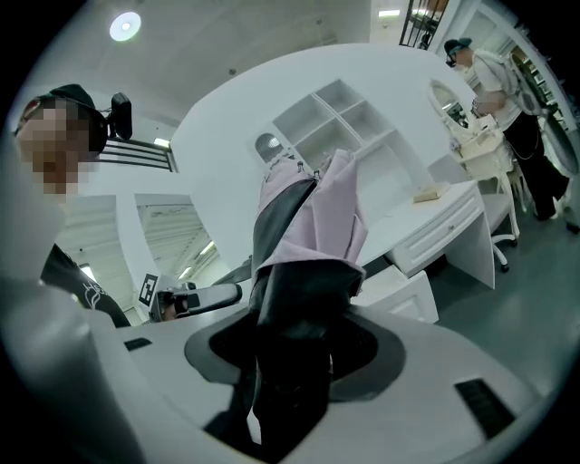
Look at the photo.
Q1. Where along the depth axis is the surface at (x=207, y=281), counting from the camera in cm? Tell me briefly.
A1. Estimated at 442.7cm.

Q2. How far off is the surface at (x=240, y=218) from whoever took this picture in cm? Tell me briefly.
A2. Roughly 150.3cm from the viewpoint.

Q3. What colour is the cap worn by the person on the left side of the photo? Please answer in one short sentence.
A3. The cap is black.

Q4. Please tell me the depth of the surface at (x=343, y=139) as seen from the camera. (in cm) Answer in a sentence.
A4. It's roughly 102.1cm from the lens.

Q5. nearer the camera? the surface at (x=362, y=133) or the spot @ (x=313, y=217)
Tell me briefly.
A5. The spot @ (x=313, y=217), by the look of it.

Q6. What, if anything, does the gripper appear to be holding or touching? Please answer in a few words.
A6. A folded lavender and black fabric-like item.

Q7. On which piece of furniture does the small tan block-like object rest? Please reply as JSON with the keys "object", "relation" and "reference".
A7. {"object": "small tan block-like object", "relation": "on", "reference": "white desk"}

